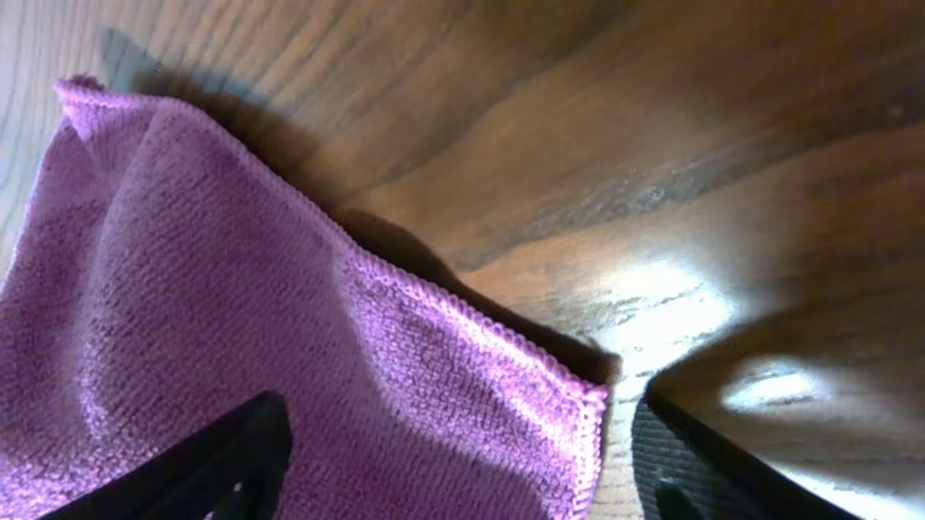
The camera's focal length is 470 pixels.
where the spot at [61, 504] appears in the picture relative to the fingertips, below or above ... below
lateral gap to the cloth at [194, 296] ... left by 6 cm
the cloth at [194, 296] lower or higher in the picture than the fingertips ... higher
